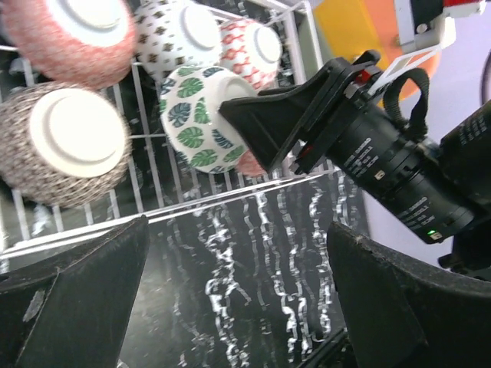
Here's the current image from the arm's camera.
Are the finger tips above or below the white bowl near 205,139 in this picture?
In the picture, the finger tips are below the white bowl near 205,139.
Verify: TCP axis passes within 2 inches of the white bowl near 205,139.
no
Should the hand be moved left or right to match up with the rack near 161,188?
That's left.
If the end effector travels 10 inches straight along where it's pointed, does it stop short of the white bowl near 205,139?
no
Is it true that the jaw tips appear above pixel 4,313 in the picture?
Yes.
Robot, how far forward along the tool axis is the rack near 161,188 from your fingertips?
Something like 16.9 centimetres.
